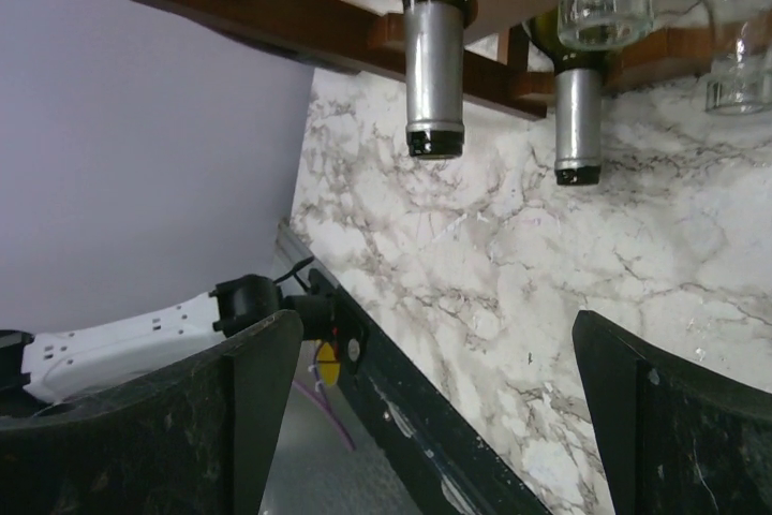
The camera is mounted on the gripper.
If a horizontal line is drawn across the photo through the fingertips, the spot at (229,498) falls below it.
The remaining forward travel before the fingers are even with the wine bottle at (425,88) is 118 millimeters.
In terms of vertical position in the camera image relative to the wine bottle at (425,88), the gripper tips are further down.
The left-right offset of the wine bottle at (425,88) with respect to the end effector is 8 millimeters to the left.
